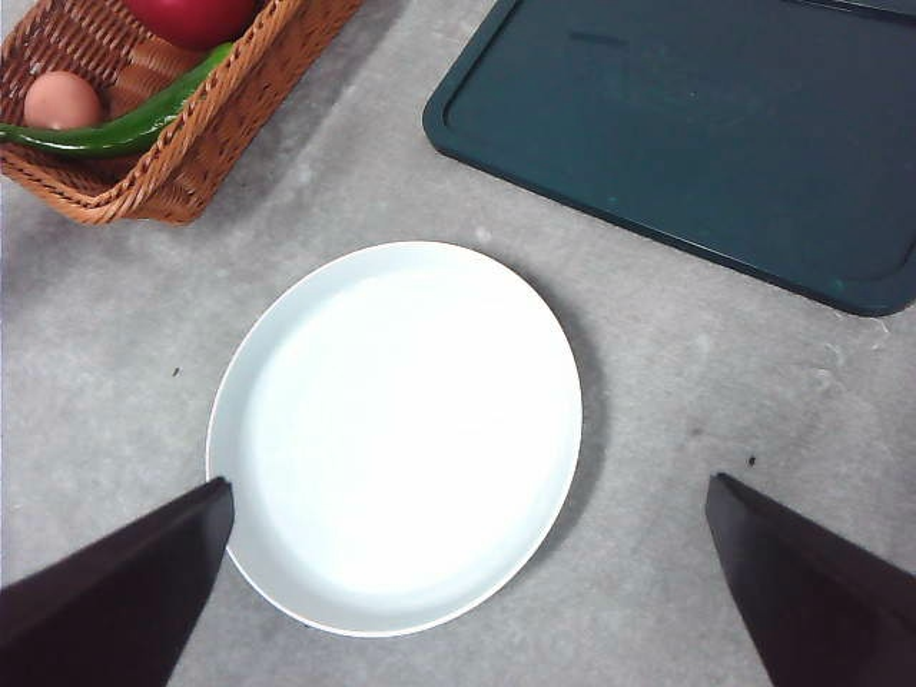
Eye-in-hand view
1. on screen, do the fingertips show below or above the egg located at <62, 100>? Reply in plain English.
The fingertips appear below the egg located at <62, 100> in the photo.
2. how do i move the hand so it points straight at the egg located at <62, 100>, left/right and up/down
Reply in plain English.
The move is 26.2 centimeters left and 6.6 centimeters up.
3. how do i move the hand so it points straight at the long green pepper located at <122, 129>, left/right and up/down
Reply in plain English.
The move is 21.4 centimeters left and 4.9 centimeters up.
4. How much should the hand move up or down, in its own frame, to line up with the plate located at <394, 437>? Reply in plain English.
The up/down move of the end effector in its own frame that lines it up with the plate located at <394, 437> is 8.4 centimeters down.
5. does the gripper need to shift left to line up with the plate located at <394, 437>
Yes
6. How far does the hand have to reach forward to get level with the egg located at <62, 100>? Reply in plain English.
34.0 centimeters ahead.
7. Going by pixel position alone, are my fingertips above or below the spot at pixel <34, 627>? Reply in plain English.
In the photo, the fingertips are above the spot at pixel <34, 627>.
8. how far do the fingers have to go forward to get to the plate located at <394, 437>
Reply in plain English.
Approx. 17.0 centimeters.
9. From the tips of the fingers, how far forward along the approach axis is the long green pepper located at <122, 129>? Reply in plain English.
That'd be 31.6 centimeters.
